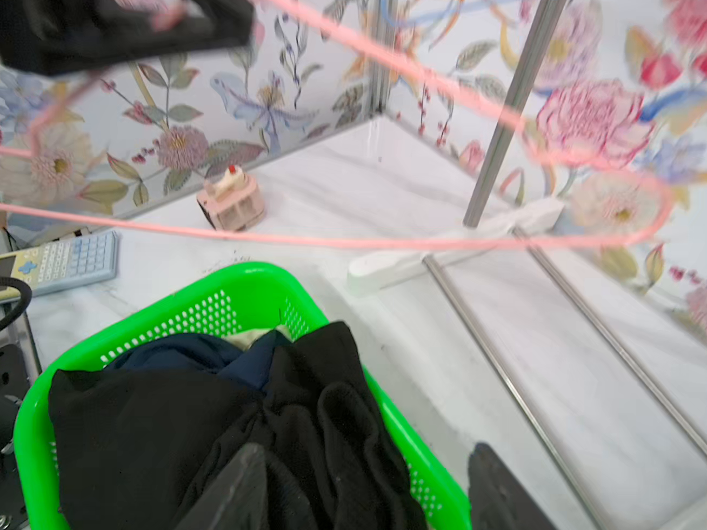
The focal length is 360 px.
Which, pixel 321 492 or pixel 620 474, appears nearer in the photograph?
pixel 321 492

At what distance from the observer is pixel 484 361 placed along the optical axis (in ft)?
1.522

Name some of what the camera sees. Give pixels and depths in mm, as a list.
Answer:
- green basket (173, 309): 389 mm

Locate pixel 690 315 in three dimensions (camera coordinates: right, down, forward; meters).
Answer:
(0.505, 0.070, 0.527)

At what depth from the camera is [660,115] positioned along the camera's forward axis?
46.2 cm

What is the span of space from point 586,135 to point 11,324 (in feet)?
2.738

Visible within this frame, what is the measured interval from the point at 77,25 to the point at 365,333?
404 mm

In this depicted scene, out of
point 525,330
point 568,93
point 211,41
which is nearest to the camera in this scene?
point 211,41

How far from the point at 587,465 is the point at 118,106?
77.6 centimetres

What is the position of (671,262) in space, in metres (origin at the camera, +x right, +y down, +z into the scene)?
(0.470, -0.004, 0.520)

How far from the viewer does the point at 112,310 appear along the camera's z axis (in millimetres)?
490

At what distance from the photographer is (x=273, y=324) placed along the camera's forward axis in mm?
451

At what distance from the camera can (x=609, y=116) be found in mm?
508

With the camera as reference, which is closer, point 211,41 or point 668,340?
point 211,41

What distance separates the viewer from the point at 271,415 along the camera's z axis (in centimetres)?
28.6

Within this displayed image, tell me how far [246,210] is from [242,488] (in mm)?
517

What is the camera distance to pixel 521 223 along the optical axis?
56.7 cm

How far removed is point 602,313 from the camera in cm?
51.7
